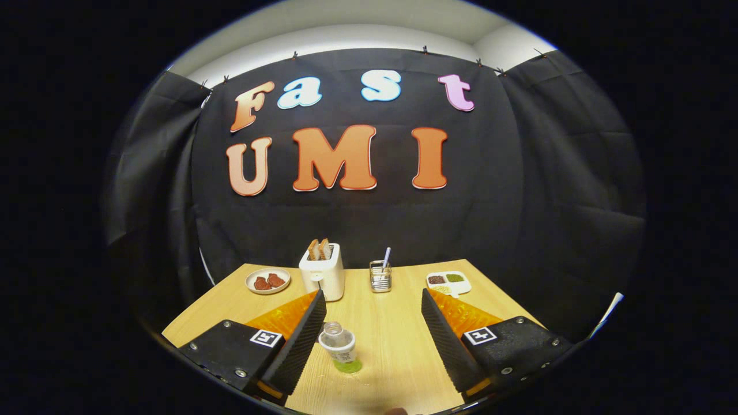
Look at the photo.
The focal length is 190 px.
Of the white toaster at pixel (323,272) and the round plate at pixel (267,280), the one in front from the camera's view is the white toaster.
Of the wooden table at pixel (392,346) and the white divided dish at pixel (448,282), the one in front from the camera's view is the wooden table.
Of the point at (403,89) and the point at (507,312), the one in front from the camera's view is the point at (507,312).
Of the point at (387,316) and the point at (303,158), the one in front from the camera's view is the point at (387,316).
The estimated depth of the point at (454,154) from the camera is 0.739 m.
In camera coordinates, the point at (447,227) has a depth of 0.787 m.
